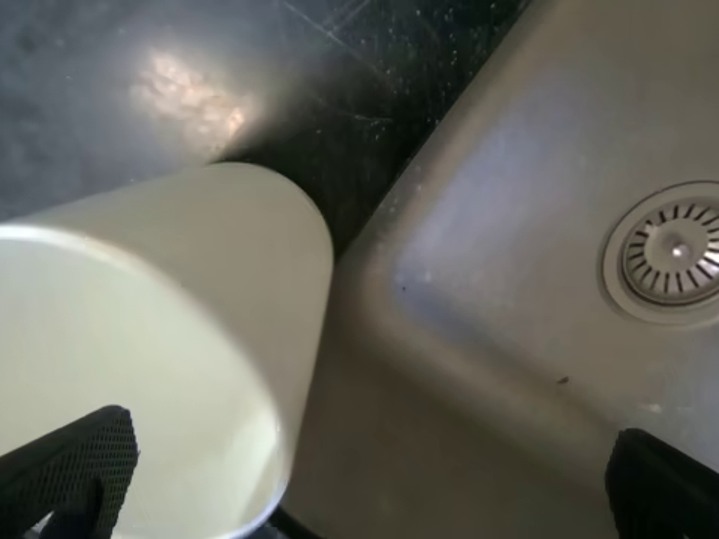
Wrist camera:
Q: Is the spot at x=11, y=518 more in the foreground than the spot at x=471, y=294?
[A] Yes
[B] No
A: A
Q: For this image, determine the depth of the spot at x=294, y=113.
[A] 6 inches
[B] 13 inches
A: A
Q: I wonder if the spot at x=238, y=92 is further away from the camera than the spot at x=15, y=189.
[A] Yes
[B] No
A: B
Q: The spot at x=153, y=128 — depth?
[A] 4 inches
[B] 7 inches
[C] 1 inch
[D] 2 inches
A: B
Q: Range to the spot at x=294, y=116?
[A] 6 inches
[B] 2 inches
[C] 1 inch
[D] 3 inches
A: A
